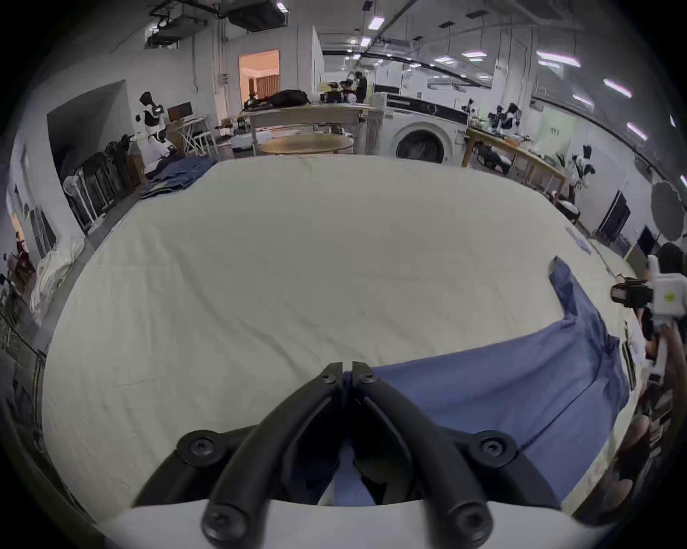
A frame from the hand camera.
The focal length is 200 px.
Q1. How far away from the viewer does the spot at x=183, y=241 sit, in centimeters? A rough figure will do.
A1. 31

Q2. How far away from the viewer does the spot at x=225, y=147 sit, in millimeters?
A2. 3125

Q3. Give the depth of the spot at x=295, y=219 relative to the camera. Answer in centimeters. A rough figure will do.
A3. 36

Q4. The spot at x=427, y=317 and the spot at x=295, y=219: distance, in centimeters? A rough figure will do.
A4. 27

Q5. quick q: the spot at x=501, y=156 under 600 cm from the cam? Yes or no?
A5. Yes.

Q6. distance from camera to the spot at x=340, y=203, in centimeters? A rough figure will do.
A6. 40

